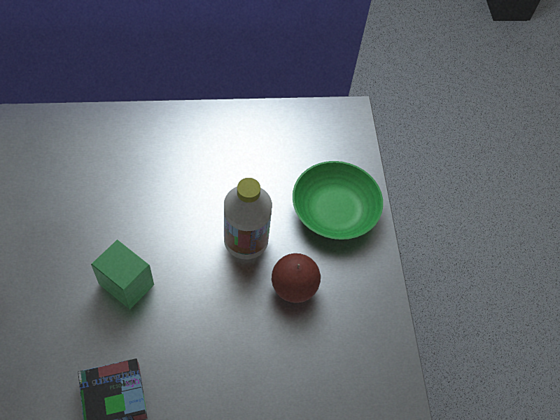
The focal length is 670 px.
Measure the straight-line distance from the block seen at [123, 274] to the bottle seen at [247, 219]. Report lengths in m. Round it. Leave out the unit. 0.17
Do you think the bowl seen at [337, 199] or the box seen at [113, 392] is closer to the camera? box
Check whether the distance from the camera to the bottle seen at [247, 219] exceeds 0.4 metres. yes
So how far away from us is the point at [257, 234] in this picture? Report lengths in m. Round it. Leave out the unit. 0.90
The block seen at [123, 274] — depth? Report lengths in m. Round it. Leave out the unit. 0.86
Check which of the point at [48, 17] and the point at [85, 398] is farther from the camera. point at [48, 17]
Where along the depth axis is the point at [402, 223], counting from the camera? Report lengths in m. Round it. Leave out the unit. 1.84
How far from the camera would you say the point at [135, 277] is? Report lengths in m. Round it. Leave out the unit. 0.86
